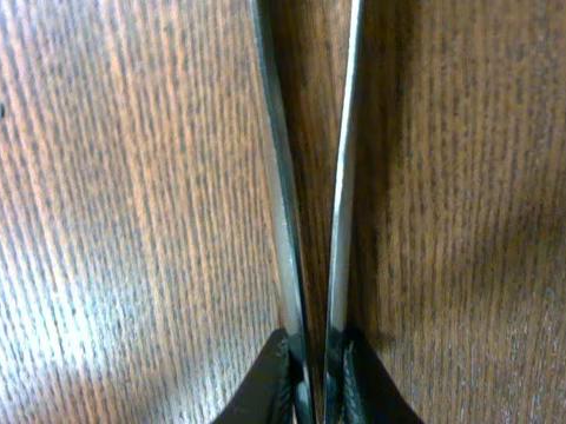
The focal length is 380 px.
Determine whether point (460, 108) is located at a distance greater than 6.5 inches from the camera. No.
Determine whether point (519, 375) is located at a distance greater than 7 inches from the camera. No.
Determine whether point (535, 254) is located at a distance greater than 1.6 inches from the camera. Yes.
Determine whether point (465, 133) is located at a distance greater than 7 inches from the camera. No.
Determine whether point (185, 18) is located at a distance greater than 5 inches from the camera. No.
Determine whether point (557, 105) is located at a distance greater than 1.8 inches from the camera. Yes.
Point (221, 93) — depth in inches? 3.1 inches.
